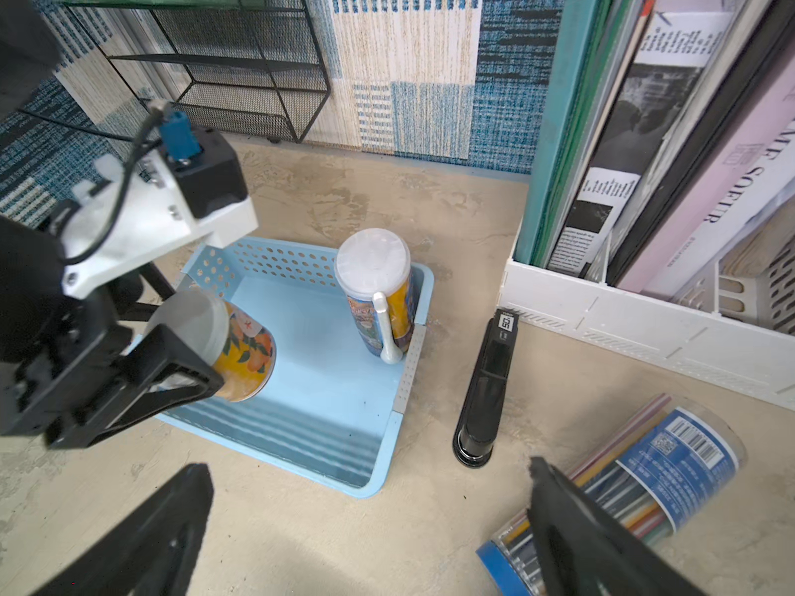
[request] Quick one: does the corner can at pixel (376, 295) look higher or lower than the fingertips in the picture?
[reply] higher
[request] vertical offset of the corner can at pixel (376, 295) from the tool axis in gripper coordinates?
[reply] 1.3 inches down
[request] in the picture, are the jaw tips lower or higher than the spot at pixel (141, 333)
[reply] lower
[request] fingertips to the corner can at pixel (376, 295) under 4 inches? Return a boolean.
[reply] false
